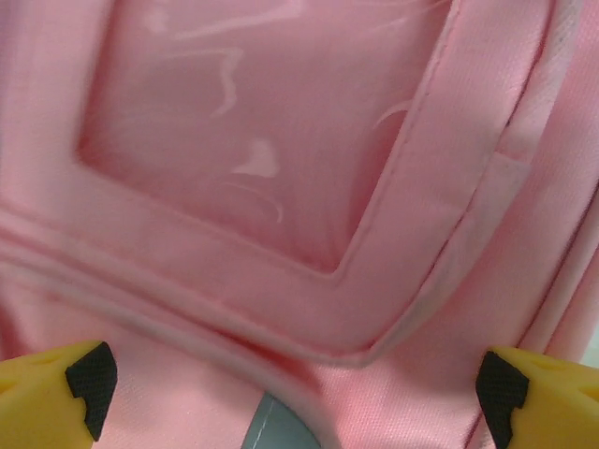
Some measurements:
What's the straight distance from the point at 249,116 over to the point at 85,347, in cm? Roughly is fine. Just the number.
Answer:
7
Need depth of the point at 249,116 from the camera. I need it in cm. Roughly is fine. Just the number.
Answer:
10
the camera and the point at 541,79 less than 20 cm apart? Answer yes or no.
Answer:
yes
